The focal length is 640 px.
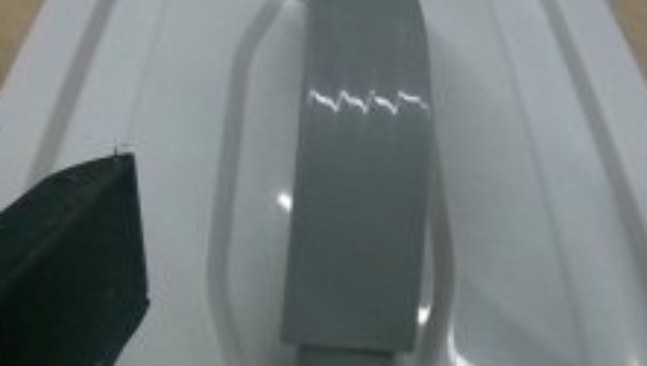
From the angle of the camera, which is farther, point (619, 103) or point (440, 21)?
point (440, 21)

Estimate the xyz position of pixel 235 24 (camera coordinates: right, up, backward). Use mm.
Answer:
(-29, 52, -209)

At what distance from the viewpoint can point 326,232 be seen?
5.00 inches

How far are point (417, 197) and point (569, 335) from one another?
0.211ft

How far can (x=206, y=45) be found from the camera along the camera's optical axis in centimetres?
20.6

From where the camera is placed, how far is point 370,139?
127 millimetres

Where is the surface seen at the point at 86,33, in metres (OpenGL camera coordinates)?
(-0.074, 0.047, -0.201)

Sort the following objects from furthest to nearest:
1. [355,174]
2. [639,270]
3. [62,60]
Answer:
[62,60] > [639,270] > [355,174]

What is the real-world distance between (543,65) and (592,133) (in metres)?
0.028

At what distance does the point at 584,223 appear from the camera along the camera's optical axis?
0.171m

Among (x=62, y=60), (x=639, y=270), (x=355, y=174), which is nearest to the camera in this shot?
(x=355, y=174)

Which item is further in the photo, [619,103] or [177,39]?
[177,39]

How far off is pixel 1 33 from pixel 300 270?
1.048ft

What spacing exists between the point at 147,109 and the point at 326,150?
0.088 meters

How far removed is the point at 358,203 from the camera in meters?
0.127

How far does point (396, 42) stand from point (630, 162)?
8.2 centimetres

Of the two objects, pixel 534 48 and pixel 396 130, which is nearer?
pixel 396 130

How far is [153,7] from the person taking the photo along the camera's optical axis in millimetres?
213

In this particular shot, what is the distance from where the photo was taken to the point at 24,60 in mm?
194

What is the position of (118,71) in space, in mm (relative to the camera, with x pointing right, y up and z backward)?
(-63, 35, -201)

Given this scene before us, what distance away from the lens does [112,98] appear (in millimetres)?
196

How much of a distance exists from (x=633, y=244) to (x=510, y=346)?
4.4cm

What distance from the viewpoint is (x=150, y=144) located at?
189mm
